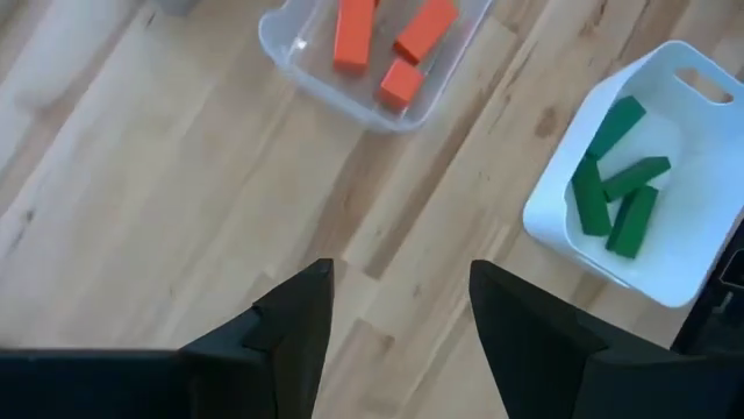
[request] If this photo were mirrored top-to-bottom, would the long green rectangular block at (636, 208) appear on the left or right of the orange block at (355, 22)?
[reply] right
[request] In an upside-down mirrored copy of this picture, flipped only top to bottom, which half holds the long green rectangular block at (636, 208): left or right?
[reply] right
